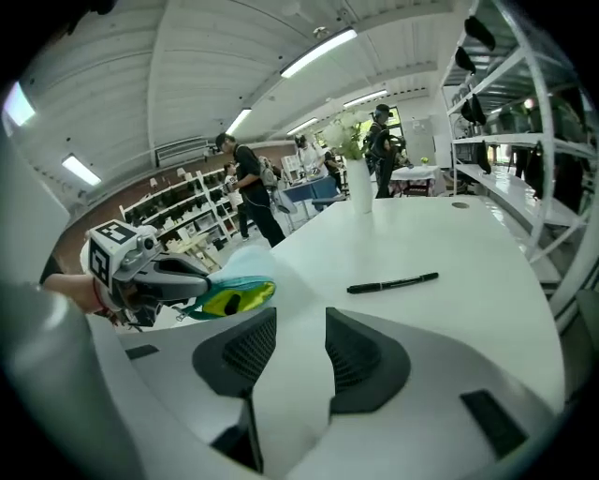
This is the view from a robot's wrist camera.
Operator: What depth would a depth sensor at the camera report for the surface at (177, 170)? Measure in cm.
Robot: About 252 centimeters.
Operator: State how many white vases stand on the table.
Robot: There is one white vase on the table.
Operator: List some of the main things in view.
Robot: Pen, white vase with flowers, table, shelves, people, pouch
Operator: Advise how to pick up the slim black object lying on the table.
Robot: Grip it gently around its middle.
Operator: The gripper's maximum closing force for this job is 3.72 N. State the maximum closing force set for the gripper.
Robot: 3.72 N
